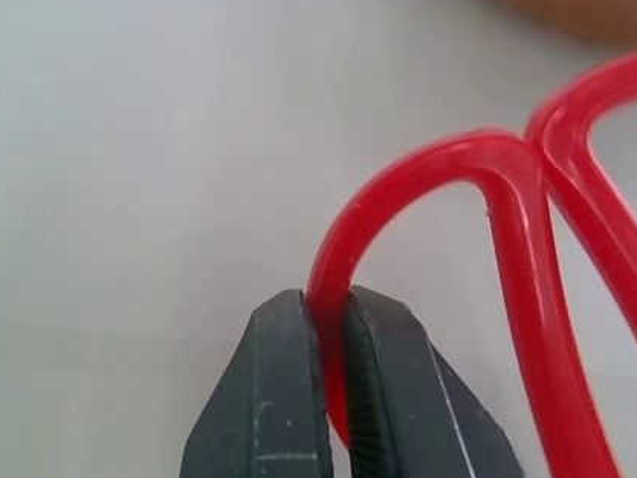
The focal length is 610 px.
camera range to the spot at (555, 342): 9.2cm
camera depth of the spot at (400, 321): 7.9cm
the spot at (222, 446) distance from lens: 6.1cm
